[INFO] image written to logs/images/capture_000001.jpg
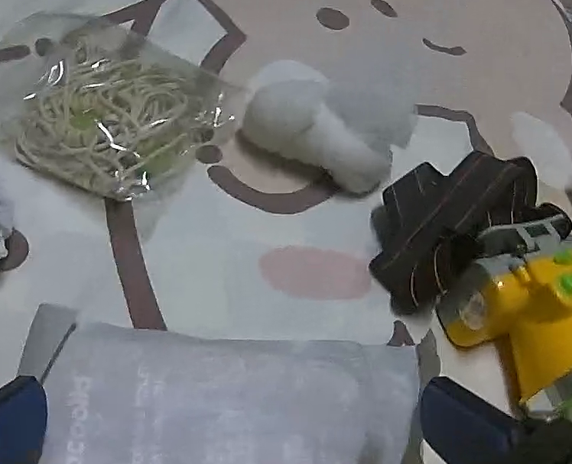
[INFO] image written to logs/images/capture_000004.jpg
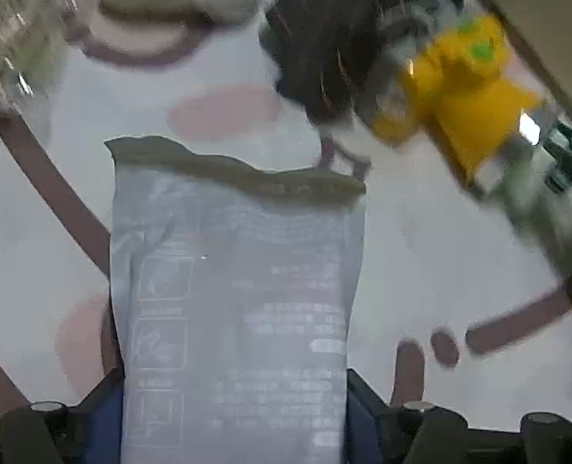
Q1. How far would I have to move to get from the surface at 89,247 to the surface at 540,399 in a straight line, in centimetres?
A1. Around 17.5 cm

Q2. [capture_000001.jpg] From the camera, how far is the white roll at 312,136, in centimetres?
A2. Around 25.7 cm

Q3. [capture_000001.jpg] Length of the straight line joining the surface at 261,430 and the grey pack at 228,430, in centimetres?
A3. Around 1.1 cm

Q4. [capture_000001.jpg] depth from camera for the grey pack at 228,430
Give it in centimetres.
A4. Around 16.5 cm

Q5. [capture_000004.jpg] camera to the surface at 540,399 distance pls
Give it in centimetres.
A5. Around 19.7 cm

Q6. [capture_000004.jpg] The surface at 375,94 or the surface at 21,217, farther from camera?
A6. The surface at 375,94

